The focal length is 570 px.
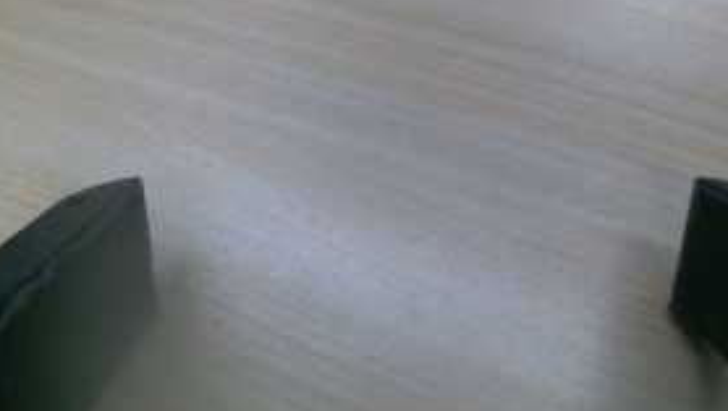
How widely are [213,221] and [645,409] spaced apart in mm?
83

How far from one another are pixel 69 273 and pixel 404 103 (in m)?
0.07

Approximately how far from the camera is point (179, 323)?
101mm

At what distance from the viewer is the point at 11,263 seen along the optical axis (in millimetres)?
64

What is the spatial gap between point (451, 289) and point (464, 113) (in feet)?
0.12

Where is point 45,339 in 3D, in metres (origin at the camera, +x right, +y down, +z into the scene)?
(-0.035, 0.015, 0.063)

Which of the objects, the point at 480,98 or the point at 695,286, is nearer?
the point at 695,286

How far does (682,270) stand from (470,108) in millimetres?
50

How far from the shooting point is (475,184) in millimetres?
112

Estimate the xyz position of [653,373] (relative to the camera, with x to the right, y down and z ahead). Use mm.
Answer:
(50, 29, 99)

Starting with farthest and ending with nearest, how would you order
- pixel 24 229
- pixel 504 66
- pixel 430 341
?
pixel 504 66, pixel 430 341, pixel 24 229

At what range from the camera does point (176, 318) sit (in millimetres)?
102

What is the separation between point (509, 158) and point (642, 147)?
2.8 centimetres

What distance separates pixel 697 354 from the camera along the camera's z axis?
0.10m

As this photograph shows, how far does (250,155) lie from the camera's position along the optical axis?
0.374 feet

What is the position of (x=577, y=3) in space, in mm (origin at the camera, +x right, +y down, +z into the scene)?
(50, -47, 130)

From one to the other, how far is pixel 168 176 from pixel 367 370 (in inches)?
2.11

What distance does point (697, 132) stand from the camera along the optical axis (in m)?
0.12

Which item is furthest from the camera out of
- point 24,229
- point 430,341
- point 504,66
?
point 504,66

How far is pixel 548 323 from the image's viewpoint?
0.10 metres

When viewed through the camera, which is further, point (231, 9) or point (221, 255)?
point (231, 9)

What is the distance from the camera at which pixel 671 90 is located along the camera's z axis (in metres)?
0.12
